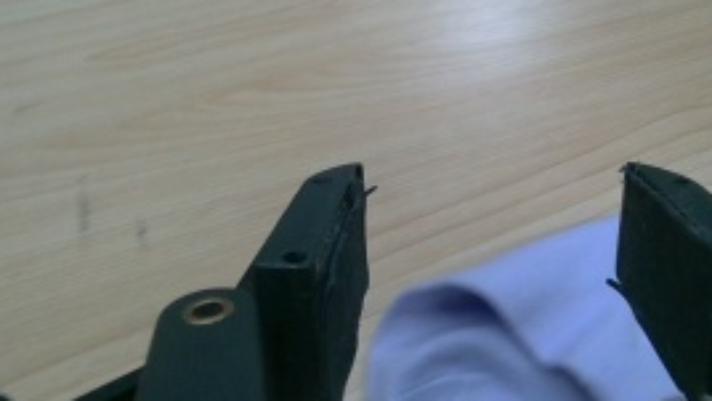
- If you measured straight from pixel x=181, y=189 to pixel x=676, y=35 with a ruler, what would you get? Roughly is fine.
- 27 cm
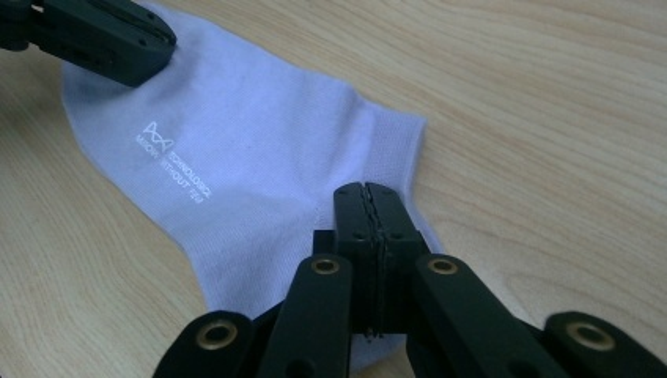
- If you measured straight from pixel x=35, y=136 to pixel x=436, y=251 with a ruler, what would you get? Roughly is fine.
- 18 cm
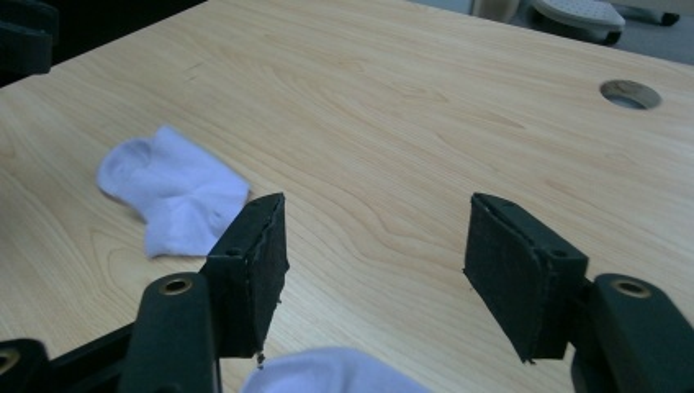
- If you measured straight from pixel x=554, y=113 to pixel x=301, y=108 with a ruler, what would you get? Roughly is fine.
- 23 cm
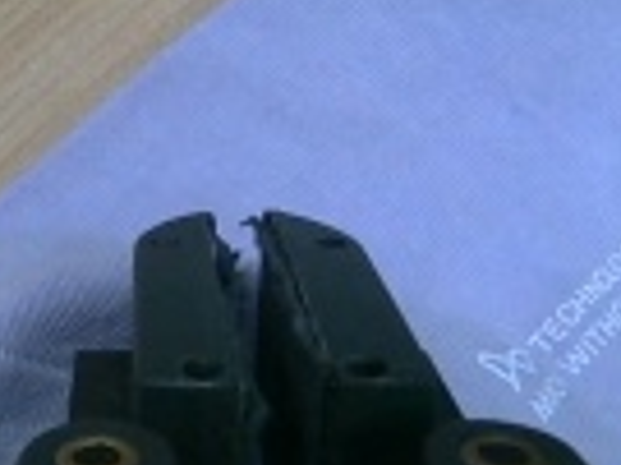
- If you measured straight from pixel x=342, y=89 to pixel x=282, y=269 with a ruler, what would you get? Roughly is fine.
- 4 cm
